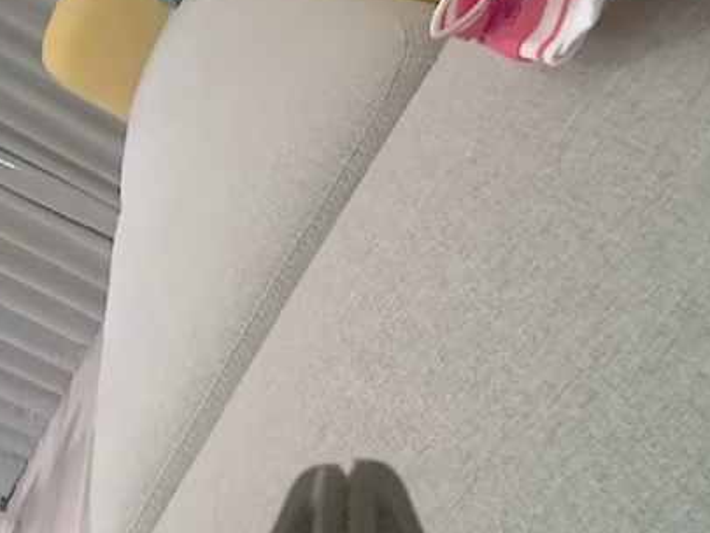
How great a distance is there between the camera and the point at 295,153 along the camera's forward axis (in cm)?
68.0

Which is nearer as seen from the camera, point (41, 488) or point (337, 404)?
point (337, 404)

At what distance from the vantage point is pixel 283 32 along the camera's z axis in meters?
0.949

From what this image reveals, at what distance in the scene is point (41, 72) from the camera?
3.677m

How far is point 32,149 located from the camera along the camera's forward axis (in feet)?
12.285

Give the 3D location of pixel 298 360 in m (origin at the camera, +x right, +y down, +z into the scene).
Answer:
(-0.024, 0.040, 0.367)

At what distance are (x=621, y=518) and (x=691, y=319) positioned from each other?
0.044 m

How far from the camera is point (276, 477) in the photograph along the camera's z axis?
1.049 ft

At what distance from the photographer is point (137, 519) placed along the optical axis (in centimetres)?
69.2

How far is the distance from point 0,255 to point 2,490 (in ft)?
3.932

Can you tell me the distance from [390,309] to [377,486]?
0.690 feet

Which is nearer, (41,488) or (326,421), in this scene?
(326,421)

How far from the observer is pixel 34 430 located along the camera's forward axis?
4.087m

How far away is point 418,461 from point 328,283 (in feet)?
0.512

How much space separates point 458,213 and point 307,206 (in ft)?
1.175

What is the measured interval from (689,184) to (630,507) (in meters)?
0.078

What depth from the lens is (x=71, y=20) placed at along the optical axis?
2.808 meters

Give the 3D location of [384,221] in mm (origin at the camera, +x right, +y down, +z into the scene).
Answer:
(12, -17, 362)

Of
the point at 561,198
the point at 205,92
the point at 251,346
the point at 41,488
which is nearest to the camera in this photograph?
the point at 561,198

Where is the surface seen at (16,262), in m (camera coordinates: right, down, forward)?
(-1.496, -0.016, 3.850)

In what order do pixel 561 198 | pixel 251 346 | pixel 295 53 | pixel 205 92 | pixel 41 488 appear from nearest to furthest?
pixel 561 198
pixel 251 346
pixel 295 53
pixel 205 92
pixel 41 488

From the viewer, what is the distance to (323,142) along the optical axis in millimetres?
659

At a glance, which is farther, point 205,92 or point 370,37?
point 205,92
